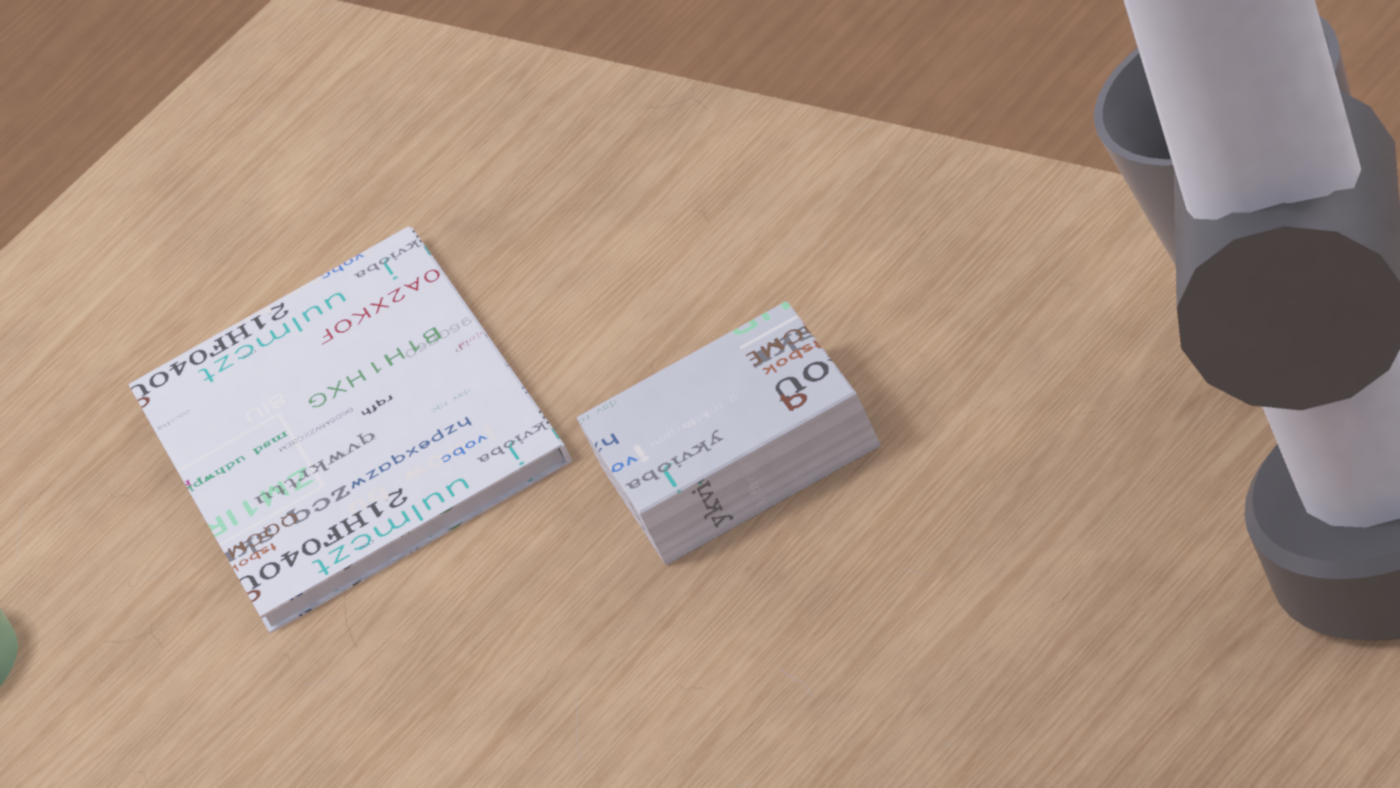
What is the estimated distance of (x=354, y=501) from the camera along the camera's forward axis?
1988 mm

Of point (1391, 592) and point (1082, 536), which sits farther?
point (1082, 536)

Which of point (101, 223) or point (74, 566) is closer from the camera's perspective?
point (74, 566)

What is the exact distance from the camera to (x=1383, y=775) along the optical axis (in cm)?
168.1

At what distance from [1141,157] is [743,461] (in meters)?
0.199

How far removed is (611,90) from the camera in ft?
7.071

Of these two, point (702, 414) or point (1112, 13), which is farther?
point (1112, 13)

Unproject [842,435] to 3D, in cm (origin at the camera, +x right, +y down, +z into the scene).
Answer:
(5.0, 1.5, 190.0)

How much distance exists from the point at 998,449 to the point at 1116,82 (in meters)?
0.142

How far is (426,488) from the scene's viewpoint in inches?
77.84

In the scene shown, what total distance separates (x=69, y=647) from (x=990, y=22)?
175.9cm

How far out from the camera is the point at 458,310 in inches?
81.06

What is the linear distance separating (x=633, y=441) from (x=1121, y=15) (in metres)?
1.746

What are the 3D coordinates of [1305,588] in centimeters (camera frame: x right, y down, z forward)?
(19.3, 6.2, 172.4)

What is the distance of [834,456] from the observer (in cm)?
190.3

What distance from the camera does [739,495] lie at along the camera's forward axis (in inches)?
74.70

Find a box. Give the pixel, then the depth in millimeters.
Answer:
[728,432], 1903 millimeters

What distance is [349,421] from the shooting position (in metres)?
2.029
